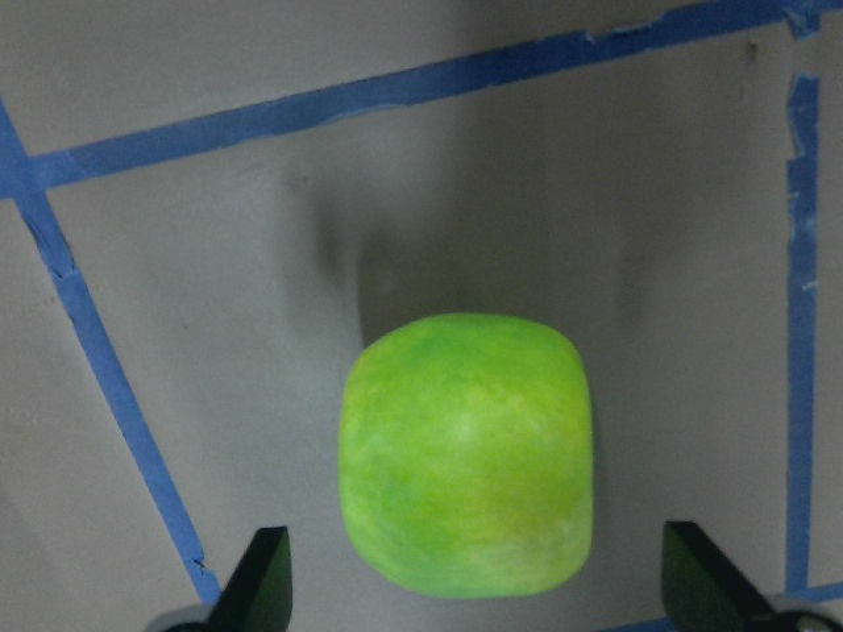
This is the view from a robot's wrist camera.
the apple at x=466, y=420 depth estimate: 5.9 inches
